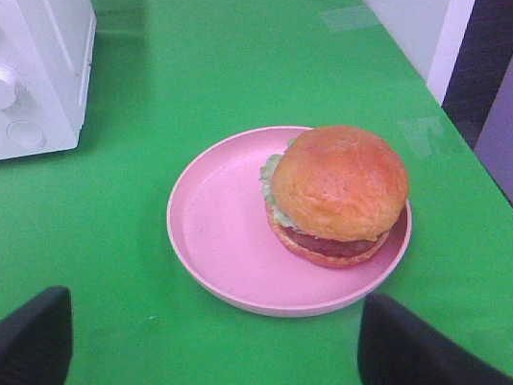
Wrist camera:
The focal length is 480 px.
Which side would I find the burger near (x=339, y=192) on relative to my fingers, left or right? Right.
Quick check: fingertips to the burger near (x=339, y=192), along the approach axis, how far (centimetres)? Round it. 20 centimetres.
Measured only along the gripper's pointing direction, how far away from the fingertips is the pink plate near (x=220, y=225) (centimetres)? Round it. 30 centimetres.
